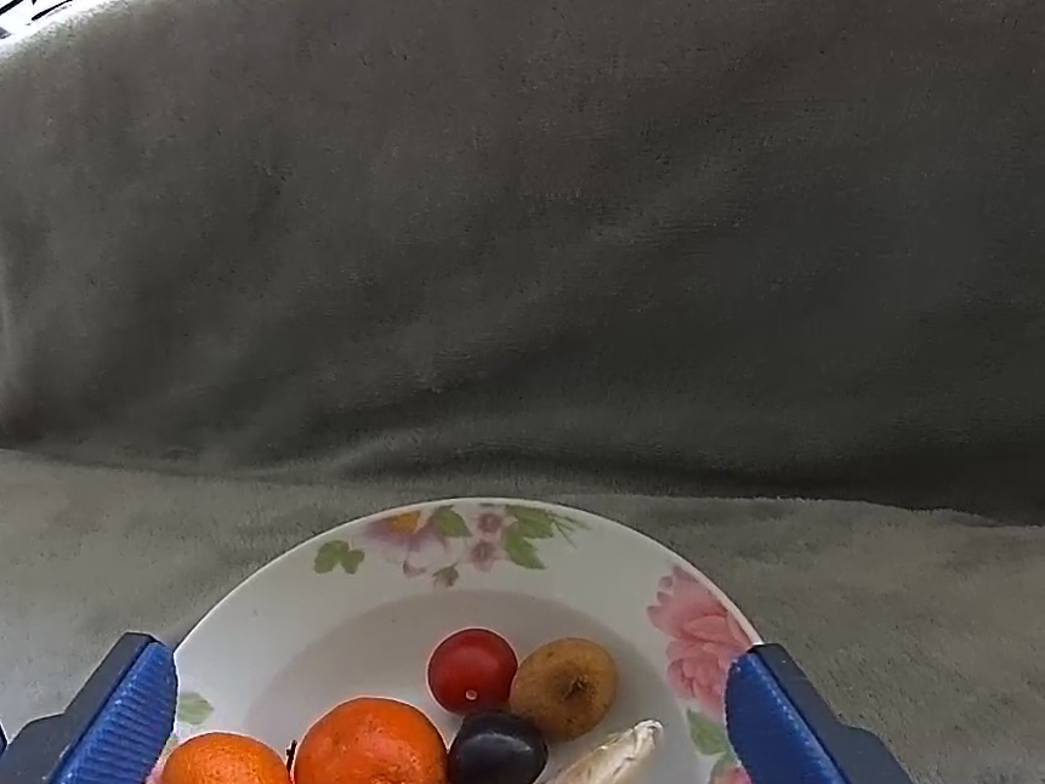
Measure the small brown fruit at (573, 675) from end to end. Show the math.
Physical size ≈ 2.7 cm
Endpoints: (535, 726), (598, 643)
Size in the image = √((598 - 535)² + (726 - 643)²) = 104 px
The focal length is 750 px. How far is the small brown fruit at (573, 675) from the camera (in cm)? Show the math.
Depth = focal length × physical size / size in the image = 750 × 2.7 / 104 = 19.5 cm
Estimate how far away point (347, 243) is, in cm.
24.2
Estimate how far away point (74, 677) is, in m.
0.244
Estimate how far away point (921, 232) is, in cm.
17.4
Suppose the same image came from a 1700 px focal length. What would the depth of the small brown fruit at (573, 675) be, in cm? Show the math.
Depth = focal length × physical size / size in the image = 1700 × 2.7 / 104 = 44.1 cm
